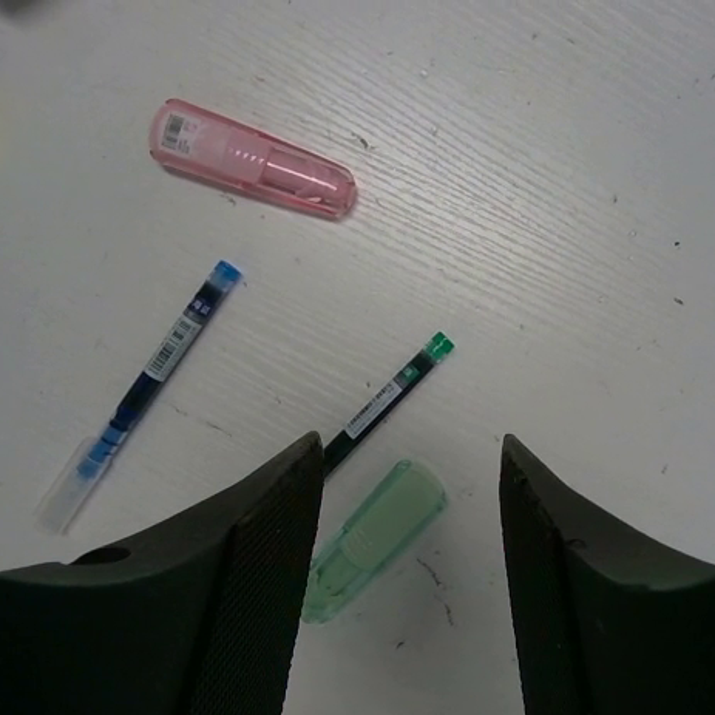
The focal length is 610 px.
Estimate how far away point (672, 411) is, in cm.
26.6
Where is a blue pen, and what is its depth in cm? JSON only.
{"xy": [142, 396], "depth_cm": 25.7}
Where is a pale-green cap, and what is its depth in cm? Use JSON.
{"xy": [372, 541], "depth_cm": 25.8}
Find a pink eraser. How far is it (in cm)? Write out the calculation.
Position in the image: (249, 159)
Edges: (152, 126), (354, 203)
Size in the image = sqrt((354 - 152)^2 + (203 - 126)^2) = 216 px
Real size: about 8.7 cm
Distance from the camera = focal length * real size / size in the image = 610 * 8.7 / 216 = 24.6 cm
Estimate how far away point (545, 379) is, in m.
0.27
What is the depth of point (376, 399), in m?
0.26
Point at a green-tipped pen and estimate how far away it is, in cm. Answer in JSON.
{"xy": [391, 396], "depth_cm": 25.7}
